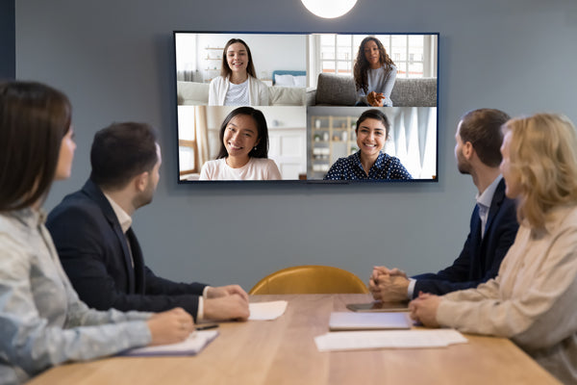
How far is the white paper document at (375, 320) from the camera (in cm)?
200.4
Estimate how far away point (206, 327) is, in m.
1.99
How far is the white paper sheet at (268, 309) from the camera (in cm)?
225.4
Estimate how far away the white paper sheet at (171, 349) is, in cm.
162.5
